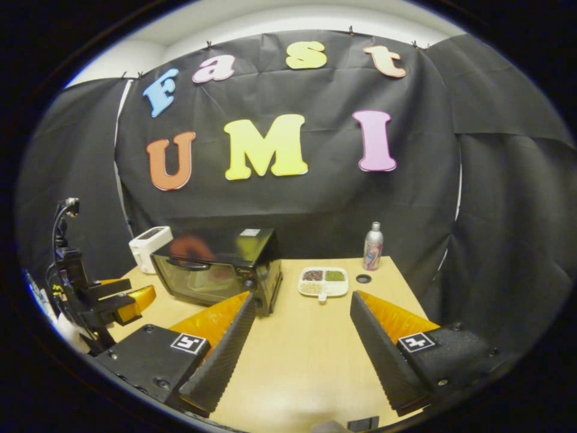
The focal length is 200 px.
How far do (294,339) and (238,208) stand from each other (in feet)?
2.072

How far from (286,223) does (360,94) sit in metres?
0.748

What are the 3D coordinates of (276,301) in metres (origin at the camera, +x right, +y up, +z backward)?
(-0.040, -0.287, -0.523)

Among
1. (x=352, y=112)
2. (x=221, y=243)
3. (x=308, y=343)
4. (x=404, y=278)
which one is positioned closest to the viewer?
(x=308, y=343)

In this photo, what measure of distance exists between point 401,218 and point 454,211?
1.071 ft

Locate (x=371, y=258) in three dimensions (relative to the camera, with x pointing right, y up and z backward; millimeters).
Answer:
(285, -166, -607)

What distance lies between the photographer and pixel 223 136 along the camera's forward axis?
0.758m

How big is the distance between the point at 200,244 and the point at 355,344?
511 millimetres

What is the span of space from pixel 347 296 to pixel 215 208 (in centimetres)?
68.0

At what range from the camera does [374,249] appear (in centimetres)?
59.6

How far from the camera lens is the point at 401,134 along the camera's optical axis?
64.5 cm

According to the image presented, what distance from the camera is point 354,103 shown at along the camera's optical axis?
660 mm

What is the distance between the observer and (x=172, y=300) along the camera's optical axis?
50.6 cm

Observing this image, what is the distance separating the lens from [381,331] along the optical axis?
0.079m

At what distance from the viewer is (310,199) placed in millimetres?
777

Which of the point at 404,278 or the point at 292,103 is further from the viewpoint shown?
the point at 404,278

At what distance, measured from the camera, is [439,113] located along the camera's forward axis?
57.4cm

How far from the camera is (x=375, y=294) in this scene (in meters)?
0.493

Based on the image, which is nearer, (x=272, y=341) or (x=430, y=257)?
(x=272, y=341)

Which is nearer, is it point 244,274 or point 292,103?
point 244,274

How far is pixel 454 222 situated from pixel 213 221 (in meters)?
1.185

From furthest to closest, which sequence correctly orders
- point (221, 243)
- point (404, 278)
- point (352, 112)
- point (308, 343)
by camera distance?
point (404, 278) > point (352, 112) > point (221, 243) > point (308, 343)

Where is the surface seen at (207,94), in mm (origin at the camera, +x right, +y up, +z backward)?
(-407, 676, -698)
